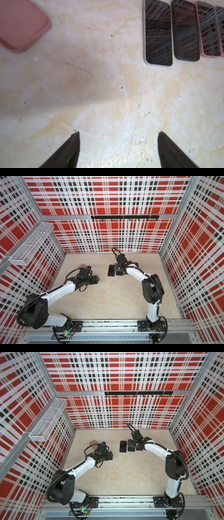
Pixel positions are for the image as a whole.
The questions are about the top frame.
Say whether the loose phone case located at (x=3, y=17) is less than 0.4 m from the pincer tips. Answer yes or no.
yes
